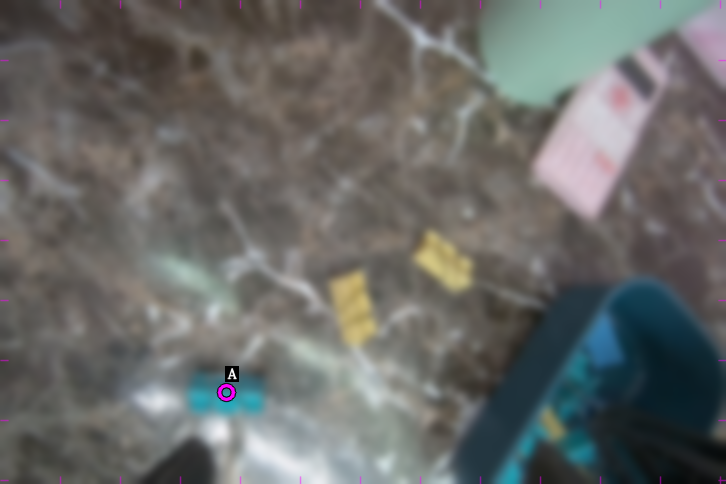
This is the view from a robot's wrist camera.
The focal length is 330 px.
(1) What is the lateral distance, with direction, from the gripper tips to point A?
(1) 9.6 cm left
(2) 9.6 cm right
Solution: (1)
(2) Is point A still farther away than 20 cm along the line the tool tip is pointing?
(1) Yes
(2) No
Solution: (2)
